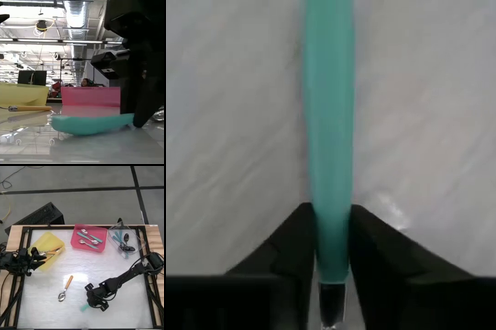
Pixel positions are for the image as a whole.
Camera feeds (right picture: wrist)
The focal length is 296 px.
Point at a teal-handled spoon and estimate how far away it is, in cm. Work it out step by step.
Location: (327, 137)
Endpoints: (309, 164), (352, 164)
Span in the image = 352 - 309 = 43 px
Real span ~ 1.3 cm
Depth = focal length * real span / span in the image = 296 * 1.3 / 43 = 8.9 cm
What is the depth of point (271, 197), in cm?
9.5
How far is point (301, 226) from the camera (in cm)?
8.3
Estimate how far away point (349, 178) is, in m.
0.09
